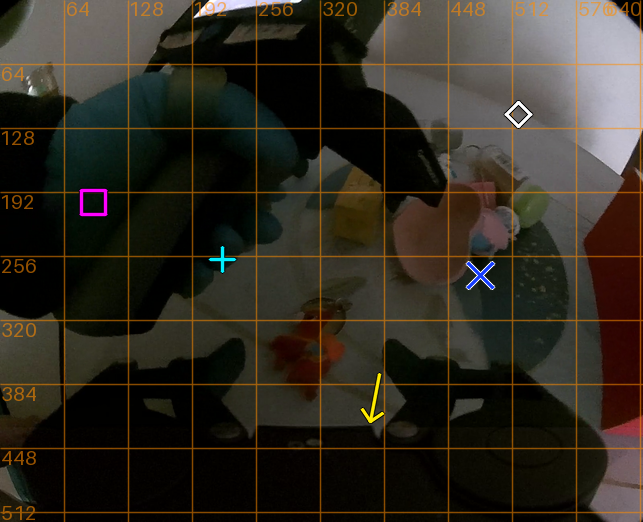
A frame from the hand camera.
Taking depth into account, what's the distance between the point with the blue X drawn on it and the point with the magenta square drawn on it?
237 millimeters

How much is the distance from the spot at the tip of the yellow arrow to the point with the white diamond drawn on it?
591 millimeters

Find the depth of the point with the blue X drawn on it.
206 millimeters

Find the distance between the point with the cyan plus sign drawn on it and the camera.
116 millimeters

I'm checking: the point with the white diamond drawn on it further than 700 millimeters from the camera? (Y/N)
N

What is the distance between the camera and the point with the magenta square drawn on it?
63 millimeters

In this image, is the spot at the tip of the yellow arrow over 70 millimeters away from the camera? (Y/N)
Y

